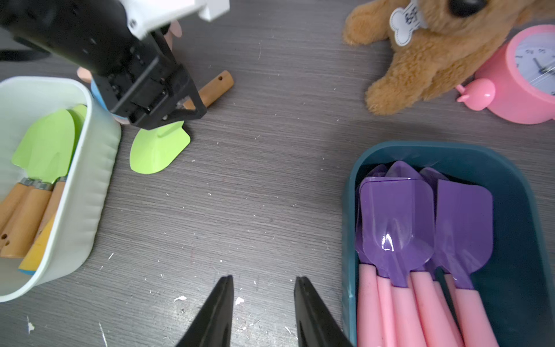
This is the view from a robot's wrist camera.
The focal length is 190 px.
**To move the plush dog at <448, 49> to the centre of the picture, should it be slid left or right? Return JSON.**
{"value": "left"}

**Which way should I slide the picture under the crop box to centre the plush dog at <448, 49>, right or left? Return JSON.**
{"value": "left"}

